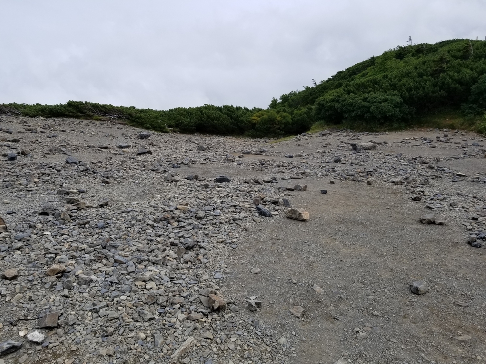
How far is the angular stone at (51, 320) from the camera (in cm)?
265.7
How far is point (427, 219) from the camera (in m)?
5.835
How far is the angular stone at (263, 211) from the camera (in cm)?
630.0
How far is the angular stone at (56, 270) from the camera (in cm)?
374.0
